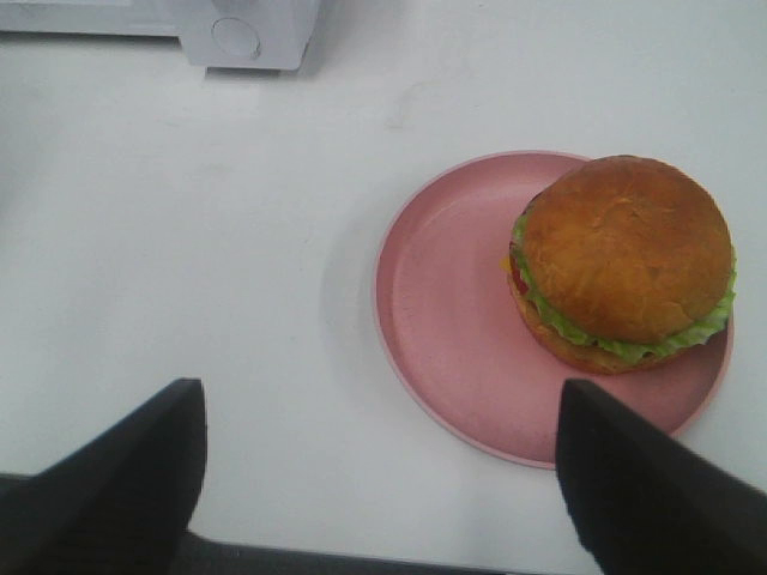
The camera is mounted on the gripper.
**What is the lateral distance, with direction, from the gripper tips to the burger? I need it in centimeters. Roughly is fine. Format: JSON Use signs: + is right.**
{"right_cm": 12}

**how much further does the gripper need to advance to be level with the burger
I need it in centimeters. Roughly is fine. Format: JSON**
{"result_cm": 17}

**What is the distance that the fingertips are from the round button? I need it in centimeters. Roughly is fine. Format: JSON**
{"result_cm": 41}

**Gripper needs to go left or right to reach the pink plate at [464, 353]? Format: JSON**
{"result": "right"}

**Determine if the end effector, advanced 32 cm along its pointing direction, would still be short of the pink plate. Format: JSON**
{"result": false}

